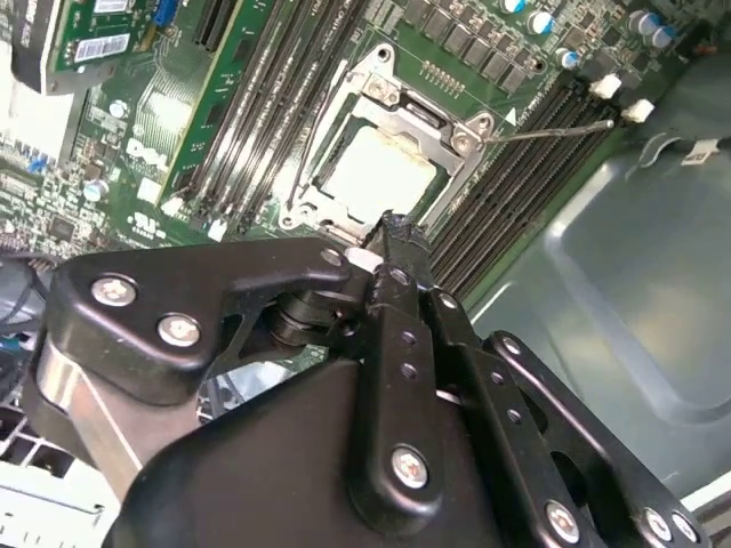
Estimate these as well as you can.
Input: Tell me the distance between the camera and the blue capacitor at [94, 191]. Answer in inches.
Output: 8.7 inches
